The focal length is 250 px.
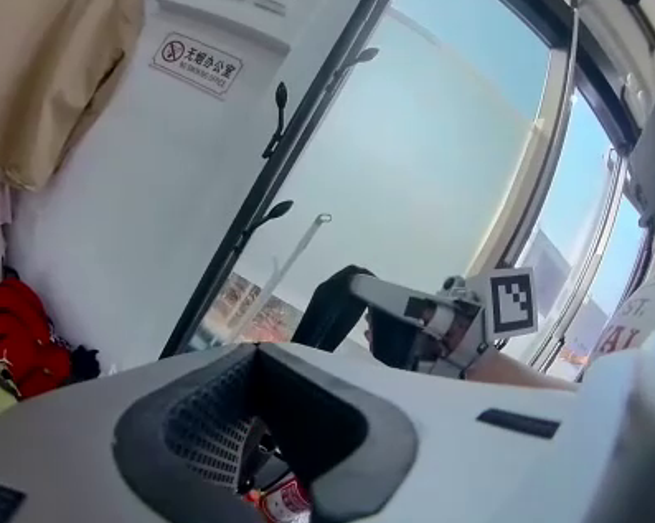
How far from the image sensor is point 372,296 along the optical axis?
26.3 cm

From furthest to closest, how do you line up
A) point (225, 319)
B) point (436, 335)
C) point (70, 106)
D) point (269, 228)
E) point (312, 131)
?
point (225, 319), point (269, 228), point (312, 131), point (70, 106), point (436, 335)

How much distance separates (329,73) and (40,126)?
667 mm

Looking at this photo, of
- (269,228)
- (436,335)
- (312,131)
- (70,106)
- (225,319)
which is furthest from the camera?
(225,319)

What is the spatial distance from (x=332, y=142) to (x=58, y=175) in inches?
37.72

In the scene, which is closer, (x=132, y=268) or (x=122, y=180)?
(x=122, y=180)

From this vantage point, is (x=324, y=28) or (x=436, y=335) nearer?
(x=436, y=335)

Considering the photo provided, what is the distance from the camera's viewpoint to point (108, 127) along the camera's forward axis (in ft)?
1.466

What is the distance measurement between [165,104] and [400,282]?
105.4 centimetres

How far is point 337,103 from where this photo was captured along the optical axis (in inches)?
32.90

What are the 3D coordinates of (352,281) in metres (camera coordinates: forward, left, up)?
(0.272, -0.026, -0.021)

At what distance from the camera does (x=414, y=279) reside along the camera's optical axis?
1.083 m

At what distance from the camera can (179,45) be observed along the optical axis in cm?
43.1

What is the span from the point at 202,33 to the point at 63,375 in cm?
111.0

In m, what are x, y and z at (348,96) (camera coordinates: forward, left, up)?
(0.837, -0.110, 0.612)

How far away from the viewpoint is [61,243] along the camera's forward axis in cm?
49.6

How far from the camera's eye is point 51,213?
464 mm

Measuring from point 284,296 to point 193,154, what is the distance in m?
0.673

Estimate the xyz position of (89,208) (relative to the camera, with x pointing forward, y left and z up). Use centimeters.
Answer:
(49.4, 67.2, 13.5)

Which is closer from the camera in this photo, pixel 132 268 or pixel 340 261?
pixel 132 268

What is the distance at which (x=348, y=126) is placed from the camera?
86.7 centimetres

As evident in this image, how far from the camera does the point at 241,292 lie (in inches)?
42.77

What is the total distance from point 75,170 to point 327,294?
797 mm
